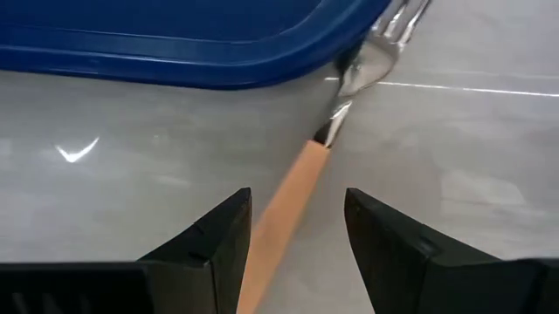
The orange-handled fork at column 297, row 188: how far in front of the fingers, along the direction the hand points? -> Counting only the direction the gripper points, the orange-handled fork at column 297, row 188 is ahead of the jaw tips by 1.5 cm.
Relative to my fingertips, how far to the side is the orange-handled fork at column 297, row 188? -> The left/right gap between the gripper fingers and the orange-handled fork at column 297, row 188 measures 0.2 cm left.
